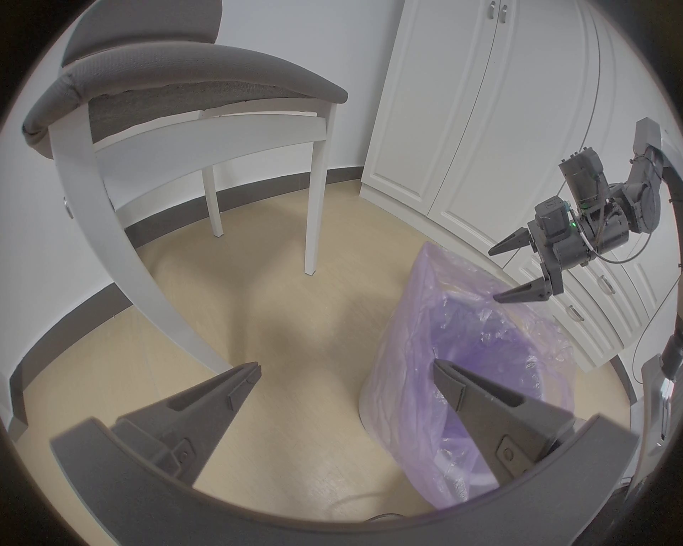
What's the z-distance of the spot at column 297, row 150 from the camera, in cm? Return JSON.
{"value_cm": 75.6}
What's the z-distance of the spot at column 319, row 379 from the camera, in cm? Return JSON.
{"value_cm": 34.0}
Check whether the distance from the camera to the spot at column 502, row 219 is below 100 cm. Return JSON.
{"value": true}
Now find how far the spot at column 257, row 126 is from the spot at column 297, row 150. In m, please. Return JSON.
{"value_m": 0.771}
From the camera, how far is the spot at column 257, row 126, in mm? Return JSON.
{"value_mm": 137}
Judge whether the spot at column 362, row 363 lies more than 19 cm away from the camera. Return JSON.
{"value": true}
